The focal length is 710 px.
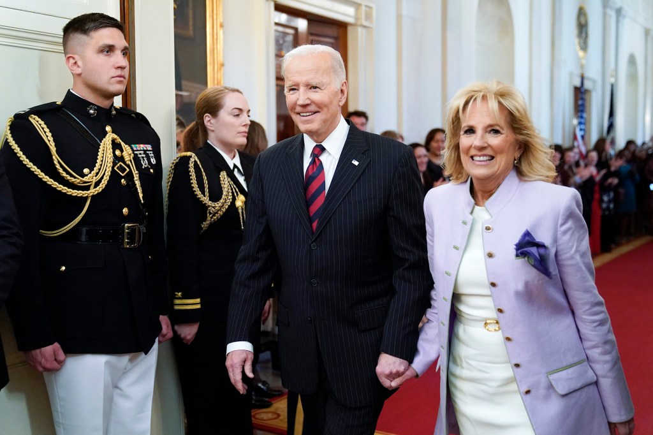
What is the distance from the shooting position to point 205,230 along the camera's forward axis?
304 cm

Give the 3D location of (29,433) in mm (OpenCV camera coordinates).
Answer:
(-1030, 749, 2479)

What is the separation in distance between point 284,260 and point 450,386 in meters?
0.63

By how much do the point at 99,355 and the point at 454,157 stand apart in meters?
1.33

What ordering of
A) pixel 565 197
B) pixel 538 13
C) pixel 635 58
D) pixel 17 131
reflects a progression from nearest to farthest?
pixel 565 197 < pixel 17 131 < pixel 538 13 < pixel 635 58

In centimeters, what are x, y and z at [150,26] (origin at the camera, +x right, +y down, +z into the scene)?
(-73, -79, 295)

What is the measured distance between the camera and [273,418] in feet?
12.9

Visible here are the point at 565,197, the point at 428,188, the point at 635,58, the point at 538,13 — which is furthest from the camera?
the point at 635,58

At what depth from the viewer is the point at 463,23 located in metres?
9.10

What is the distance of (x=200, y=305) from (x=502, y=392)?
4.65 feet

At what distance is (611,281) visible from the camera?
27.3 ft

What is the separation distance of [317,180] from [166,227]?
0.97 metres

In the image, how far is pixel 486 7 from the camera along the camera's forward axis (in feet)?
36.4

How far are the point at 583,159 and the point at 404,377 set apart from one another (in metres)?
11.7

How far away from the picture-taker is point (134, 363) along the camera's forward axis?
8.38 feet

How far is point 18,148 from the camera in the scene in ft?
7.42

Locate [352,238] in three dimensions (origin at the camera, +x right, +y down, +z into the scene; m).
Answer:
(0.08, 0.06, 2.13)

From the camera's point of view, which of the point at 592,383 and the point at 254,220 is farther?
the point at 254,220

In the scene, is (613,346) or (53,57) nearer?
(613,346)

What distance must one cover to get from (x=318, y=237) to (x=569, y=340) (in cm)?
76

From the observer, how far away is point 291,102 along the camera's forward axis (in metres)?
2.17

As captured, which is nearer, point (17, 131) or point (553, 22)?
point (17, 131)

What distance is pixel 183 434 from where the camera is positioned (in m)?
3.13
